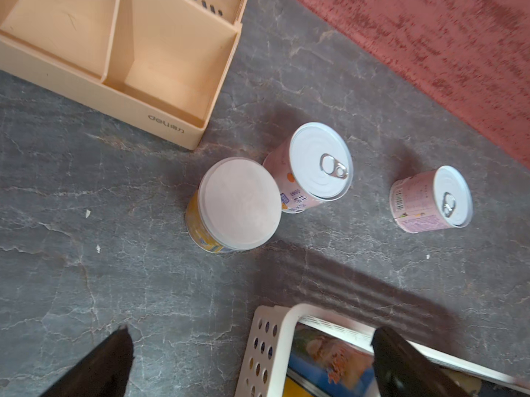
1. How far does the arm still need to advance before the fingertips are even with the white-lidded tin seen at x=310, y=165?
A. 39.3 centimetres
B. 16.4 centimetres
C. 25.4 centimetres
B
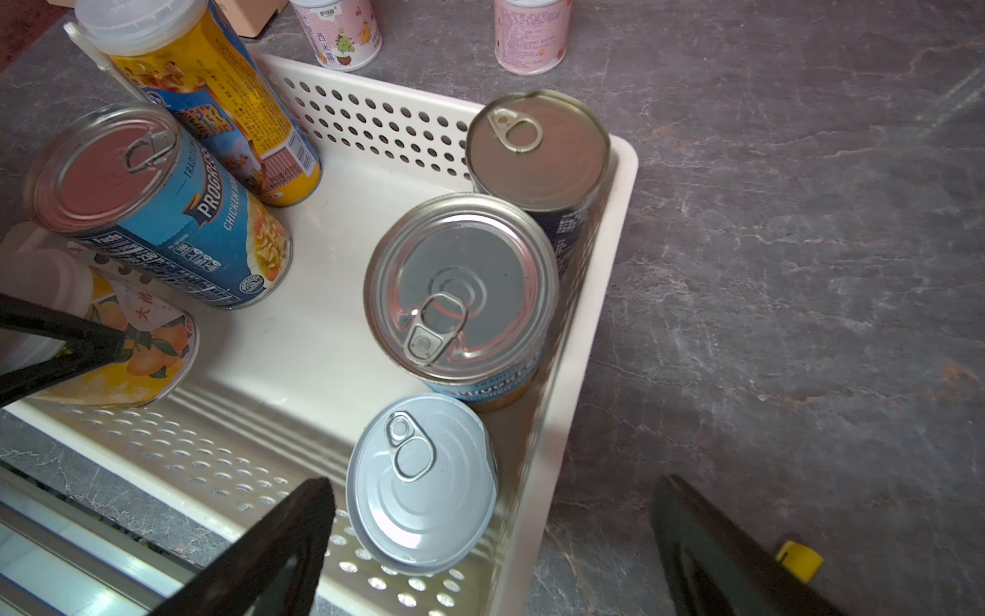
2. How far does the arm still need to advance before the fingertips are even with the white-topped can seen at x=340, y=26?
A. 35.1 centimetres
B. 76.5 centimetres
A
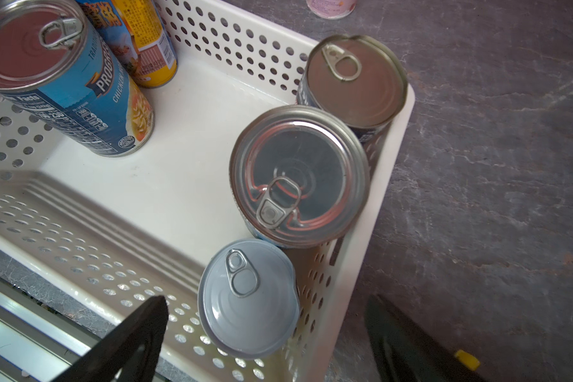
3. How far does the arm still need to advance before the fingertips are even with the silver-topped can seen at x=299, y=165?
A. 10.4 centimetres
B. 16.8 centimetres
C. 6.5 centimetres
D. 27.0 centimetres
C
